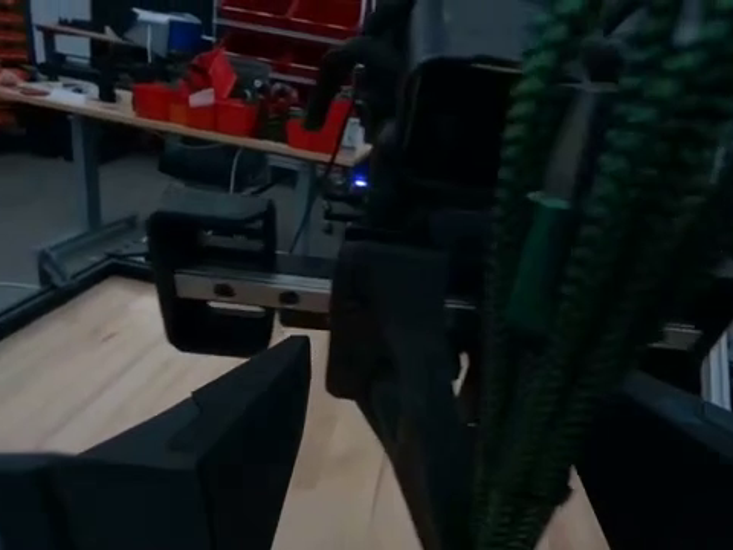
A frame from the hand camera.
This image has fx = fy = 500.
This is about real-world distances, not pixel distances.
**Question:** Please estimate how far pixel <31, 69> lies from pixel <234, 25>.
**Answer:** 5.3 ft

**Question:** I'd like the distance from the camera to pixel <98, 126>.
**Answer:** 8.9 ft

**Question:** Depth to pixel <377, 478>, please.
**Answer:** 1.3 ft

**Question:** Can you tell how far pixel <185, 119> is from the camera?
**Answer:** 6.9 ft

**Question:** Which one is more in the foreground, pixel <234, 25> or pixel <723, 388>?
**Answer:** Pixel <723, 388>

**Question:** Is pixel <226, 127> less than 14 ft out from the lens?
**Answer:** Yes

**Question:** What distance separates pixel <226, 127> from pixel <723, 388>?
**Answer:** 6.5 ft

